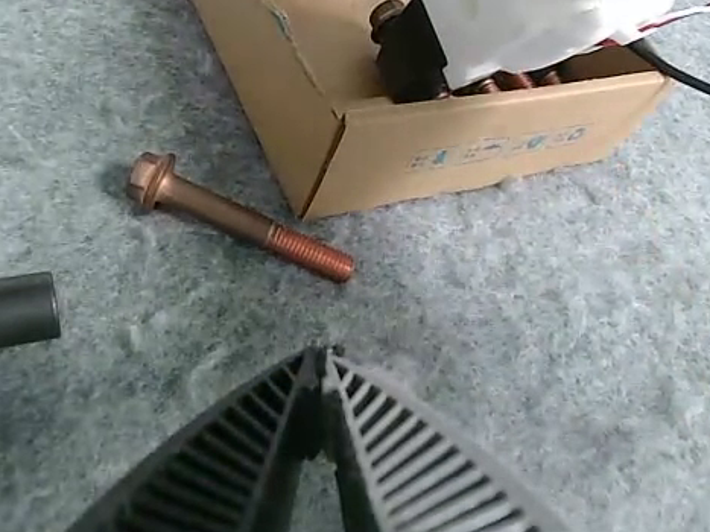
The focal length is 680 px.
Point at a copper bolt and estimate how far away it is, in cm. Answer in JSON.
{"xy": [154, 186], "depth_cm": 20.5}
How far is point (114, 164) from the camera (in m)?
0.220
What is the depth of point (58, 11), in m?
0.248
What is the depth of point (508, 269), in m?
0.250
